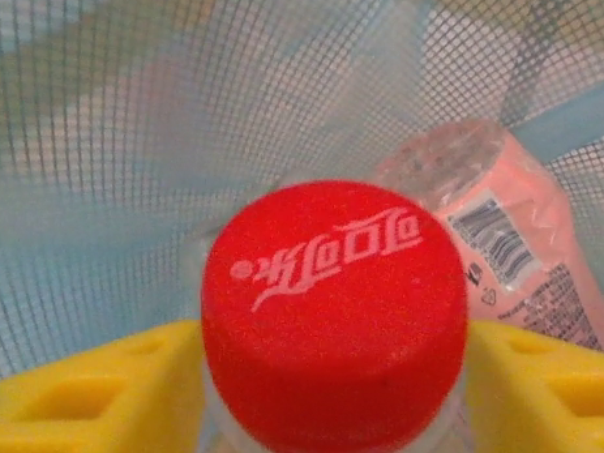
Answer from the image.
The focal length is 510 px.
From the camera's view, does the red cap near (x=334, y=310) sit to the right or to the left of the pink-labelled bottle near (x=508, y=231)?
left
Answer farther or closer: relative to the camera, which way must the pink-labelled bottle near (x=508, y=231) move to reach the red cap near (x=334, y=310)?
closer
